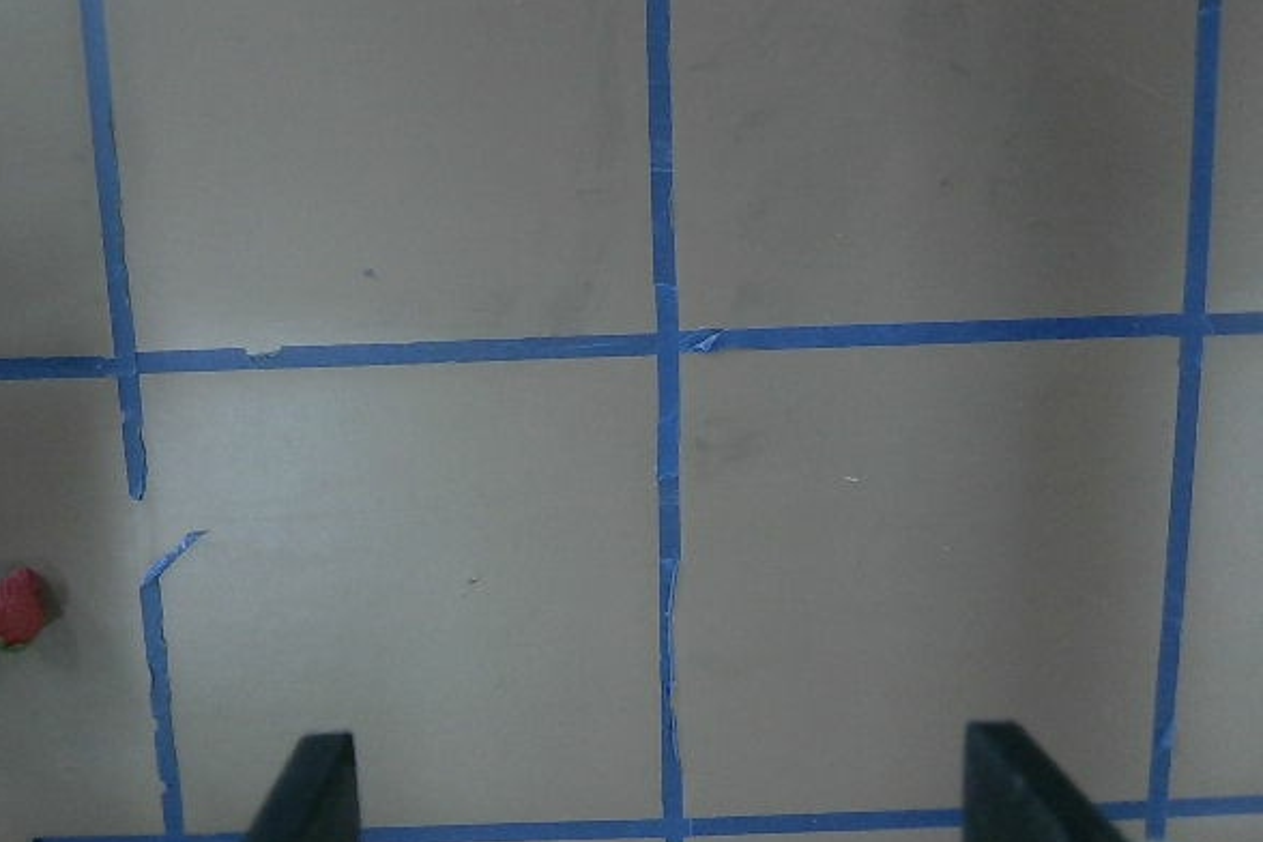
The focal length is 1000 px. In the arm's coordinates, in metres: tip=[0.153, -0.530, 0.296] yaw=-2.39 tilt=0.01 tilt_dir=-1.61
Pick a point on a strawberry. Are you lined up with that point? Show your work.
Strawberry: pixel (5, 619)
Going straight down, the gripper lands at: (608, 455)
Gap right in the picture ≈ -0.270 m
Gap up in the picture ≈ -0.063 m
Picture right, in the arm's axes = (cos(yaw), sin(yaw)) = (cos(-2.39), sin(-2.39)) = (-0.731, -0.683)
Picture up, in the arm's axes = (-sin(yaw), cos(yaw)) = (0.683, -0.731)
Move = gap right × picture right + gap up × picture up = -0.270 × (-0.731, -0.683) + (-0.063) × (0.683, -0.731) = (0.154, 0.230) m
New position = tip + move = (0.153, -0.530) + (0.154, 0.230) = (0.307, -0.300) m
Length of the move = √(0.154² + 0.230²) = 0.277 m
Lined up (within 0.02 m)? 0.277 ≥ 0.02, so no
